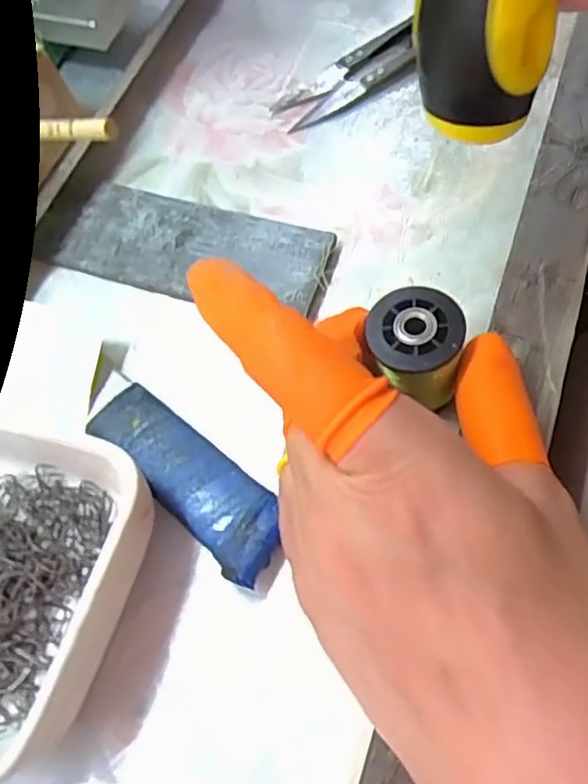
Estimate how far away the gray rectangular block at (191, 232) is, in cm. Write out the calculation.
Edges: (45, 219), (324, 282)
Actual span ~ 10.1 cm
Span in pixels = sqrt((324 - 45)**2 + (282 - 219)**2) = 286 px
Focal length ~ 620 px
Distance from the camera = focal length * actual span / span in pixels = 620 * 10.1 / 286 = 21.9 cm
